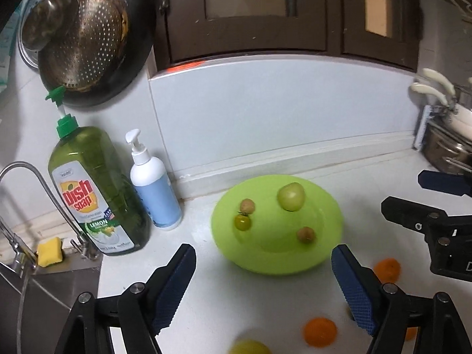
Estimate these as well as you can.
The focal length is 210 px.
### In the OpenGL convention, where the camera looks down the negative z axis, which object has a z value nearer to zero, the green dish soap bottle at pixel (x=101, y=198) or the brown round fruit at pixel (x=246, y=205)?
The green dish soap bottle

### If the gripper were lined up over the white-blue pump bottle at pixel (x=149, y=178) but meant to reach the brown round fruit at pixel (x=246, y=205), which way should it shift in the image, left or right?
Right

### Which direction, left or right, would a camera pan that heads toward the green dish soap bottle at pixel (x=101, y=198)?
Left

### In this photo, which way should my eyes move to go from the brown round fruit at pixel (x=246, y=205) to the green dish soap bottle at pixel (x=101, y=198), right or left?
Left

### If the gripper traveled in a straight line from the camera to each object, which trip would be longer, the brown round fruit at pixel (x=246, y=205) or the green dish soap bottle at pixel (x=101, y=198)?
The brown round fruit

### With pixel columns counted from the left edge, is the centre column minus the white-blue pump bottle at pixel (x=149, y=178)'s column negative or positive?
Positive

